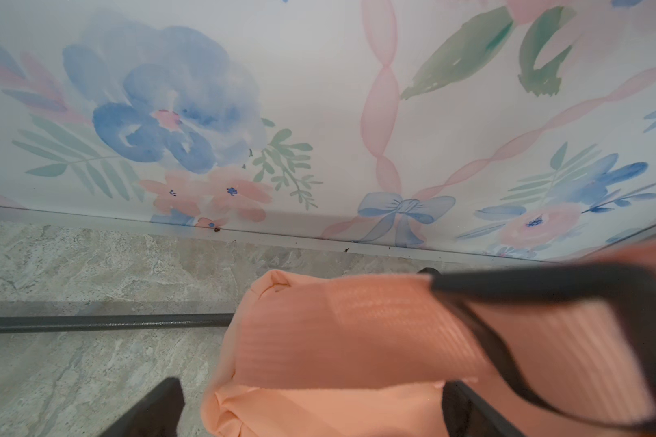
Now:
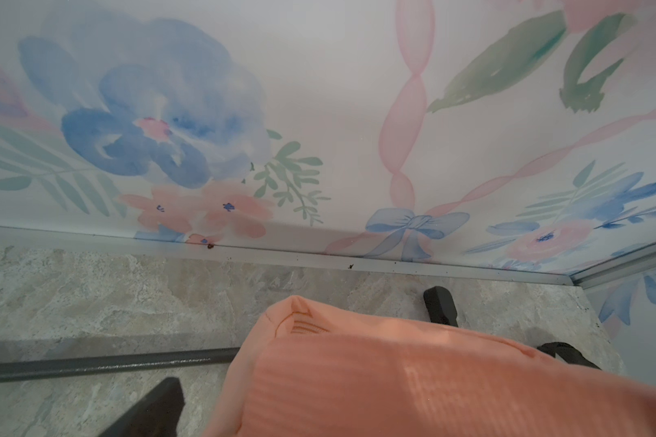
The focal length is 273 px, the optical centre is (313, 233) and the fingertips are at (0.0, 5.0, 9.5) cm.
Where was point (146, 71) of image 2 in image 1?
[161, 69]
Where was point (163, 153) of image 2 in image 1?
[175, 141]
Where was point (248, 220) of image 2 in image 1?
[249, 204]
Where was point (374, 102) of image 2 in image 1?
[352, 92]
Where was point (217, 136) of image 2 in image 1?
[220, 124]
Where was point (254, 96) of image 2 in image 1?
[250, 88]
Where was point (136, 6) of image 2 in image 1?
[153, 18]
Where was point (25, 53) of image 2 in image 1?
[67, 58]
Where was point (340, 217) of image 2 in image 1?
[332, 201]
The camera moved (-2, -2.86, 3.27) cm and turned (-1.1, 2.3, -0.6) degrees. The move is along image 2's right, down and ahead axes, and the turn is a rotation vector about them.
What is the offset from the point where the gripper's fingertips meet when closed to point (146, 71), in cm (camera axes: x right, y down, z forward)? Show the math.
Match in image 1: (161, 69)
Lens distortion: small, but non-square pixels can throw off triangulation
Estimated depth ≈ 17.2 cm
Right of the camera ≈ -10.5 cm
Down from the camera ≈ -9.6 cm
Offset = (right, down, depth) - fingertips = (-10.5, -9.6, 17.2) - (0.0, 5.0, 9.5) = (-10.5, -14.6, 7.7) cm
Would the fingertips close on that exact spot? no
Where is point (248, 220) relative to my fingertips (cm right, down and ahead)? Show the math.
Match in image 1: (249, 204)
Lens distortion: small
With the camera's turn undone = (249, 204) rotated by (1.1, -2.3, 0.6) degrees = (238, 198)
Parallax in y = 198 - 220 = -22 px
Pixels from centre = 198 - 233 = -35 px
Depth = (focal length · move down - pixels from centre · move ahead) / parallax = (273 · (-2.86) - (-35) · 3.27) / (-22) = (-780.78 - (-114.45)) / (-22) = -666.33 / (-22) = 30.3 cm
Right of the camera = (x - centre x) · depth / focal length = (248 - 313) · 30.3 / 273 = -7.2 cm
Down from the camera = (y - centre y) · depth / focal length = (220 - 233) · 30.3 / 273 = -1.4 cm
Offset = (right, down, depth) - fingertips = (-7.2, -1.4, 30.3) - (0.0, 5.0, 9.5) = (-7.2, -6.4, 20.8) cm
Would the fingertips close on that exact spot? no
